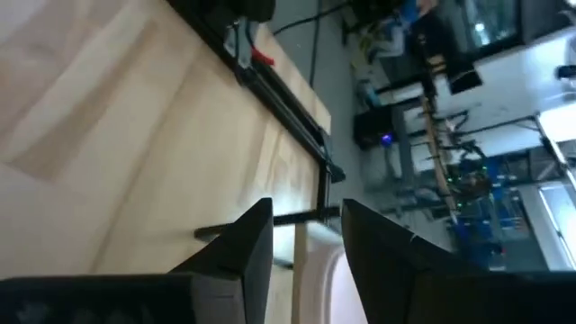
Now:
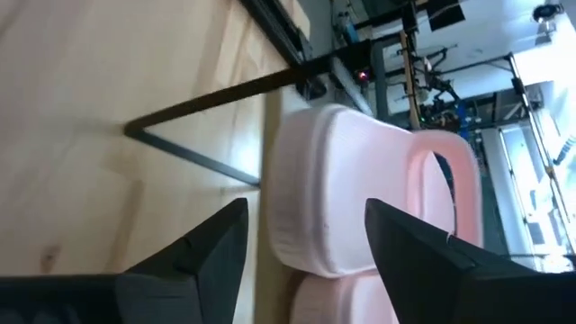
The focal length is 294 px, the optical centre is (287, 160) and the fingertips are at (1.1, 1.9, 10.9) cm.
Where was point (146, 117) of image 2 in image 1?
[210, 227]
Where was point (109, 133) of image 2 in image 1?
[184, 237]
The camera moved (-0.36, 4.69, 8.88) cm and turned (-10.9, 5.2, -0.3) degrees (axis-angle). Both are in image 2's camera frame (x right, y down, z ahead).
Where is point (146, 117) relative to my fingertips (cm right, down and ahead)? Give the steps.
In image 1: (210, 227)
Lens distortion: small
Without the rotation = (210, 227) rotated by (10.9, -5.2, 0.3) degrees = (183, 170)
Shift in y = 170 - 117 = 53 px
Pixels from centre = 170 - 160 = 10 px
Depth = (focal length · move down - pixels from centre · move ahead) / shift = (294 · 4.69 - 10 · 8.88) / 53 = (1378.86 - 88.8) / 53 = 1290.06 / 53 = 24.3 cm
Right of the camera ≈ -11.8 cm
Down from the camera ≈ -3.5 cm
Offset = (right, down, depth) - fingertips = (-11.8, -3.5, 24.3) - (1.1, 1.9, 10.9) = (-12.9, -5.4, 13.4) cm
Between the fingers? no
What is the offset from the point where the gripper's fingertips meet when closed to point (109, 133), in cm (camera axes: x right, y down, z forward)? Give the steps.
In image 1: (184, 237)
Lens distortion: small
Without the rotation = (184, 237) rotated by (10.9, -5.2, 0.3) degrees = (156, 180)
Shift in x = 156 - 109 = 47 px
Pixels from centre = 156 - 287 = -131 px
Depth = (focal length · move right - pixels from centre · move ahead) / shift = (294 · (-0.36) - (-131) · 8.88) / 47 = (-105.84 - (-1163.28)) / 47 = 1057.44 / 47 = 22.5 cm
Right of the camera ≈ -13.8 cm
Down from the camera ≈ -2.0 cm
Offset = (right, down, depth) - fingertips = (-13.8, -2.0, 22.5) - (1.1, 1.9, 10.9) = (-14.9, -3.9, 11.6) cm
Between the fingers? no
